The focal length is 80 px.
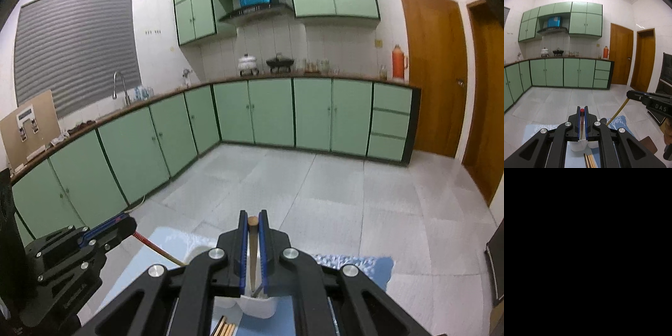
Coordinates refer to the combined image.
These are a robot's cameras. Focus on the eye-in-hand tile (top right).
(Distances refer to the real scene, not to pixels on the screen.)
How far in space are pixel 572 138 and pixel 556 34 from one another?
2520 millimetres

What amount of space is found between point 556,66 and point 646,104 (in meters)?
1.869

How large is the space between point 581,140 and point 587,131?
17.2cm

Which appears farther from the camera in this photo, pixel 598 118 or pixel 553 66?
pixel 553 66

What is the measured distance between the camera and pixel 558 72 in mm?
1782

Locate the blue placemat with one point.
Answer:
(618,121)

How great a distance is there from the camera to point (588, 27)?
1.535 meters

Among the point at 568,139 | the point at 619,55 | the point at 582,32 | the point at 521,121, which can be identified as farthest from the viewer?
the point at 619,55

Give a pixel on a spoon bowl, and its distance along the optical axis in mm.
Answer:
[603, 120], 275 mm

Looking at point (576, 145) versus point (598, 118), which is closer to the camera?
point (576, 145)

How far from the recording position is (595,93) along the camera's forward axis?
6.054ft

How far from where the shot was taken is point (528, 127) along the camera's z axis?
28.6cm

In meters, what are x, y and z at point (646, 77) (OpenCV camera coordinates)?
(1.771, -0.223, 1.915)

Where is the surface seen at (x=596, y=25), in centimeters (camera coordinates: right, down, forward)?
(22.9, -140.8, 152.5)

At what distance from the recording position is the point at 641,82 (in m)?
2.166

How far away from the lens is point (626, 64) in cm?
243.5

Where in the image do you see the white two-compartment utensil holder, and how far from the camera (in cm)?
(578, 145), 20.6 cm

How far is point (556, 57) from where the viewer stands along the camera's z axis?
1.642 m

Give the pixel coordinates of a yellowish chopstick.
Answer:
(617,112)

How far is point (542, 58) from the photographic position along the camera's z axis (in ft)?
5.236

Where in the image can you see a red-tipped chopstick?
[581, 120]

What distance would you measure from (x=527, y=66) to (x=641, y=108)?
284.0cm
